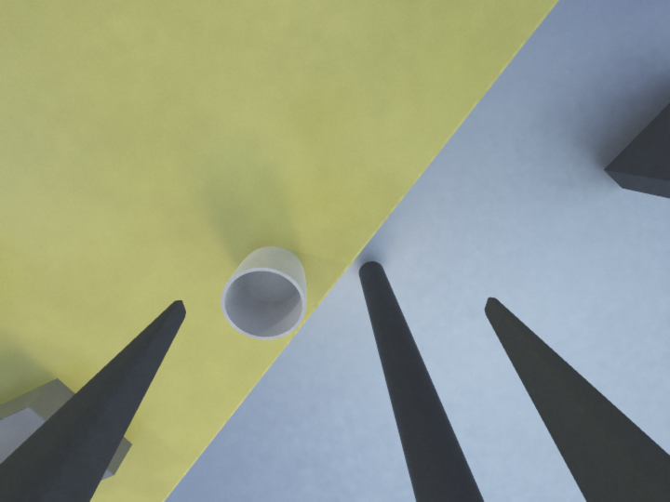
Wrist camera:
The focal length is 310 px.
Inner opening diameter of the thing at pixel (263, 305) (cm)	4 cm
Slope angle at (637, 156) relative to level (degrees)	90 degrees
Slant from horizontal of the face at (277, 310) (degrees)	85 degrees
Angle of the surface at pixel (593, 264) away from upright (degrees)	90 degrees
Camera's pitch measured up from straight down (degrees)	23 degrees
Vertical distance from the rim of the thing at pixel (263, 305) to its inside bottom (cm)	3 cm
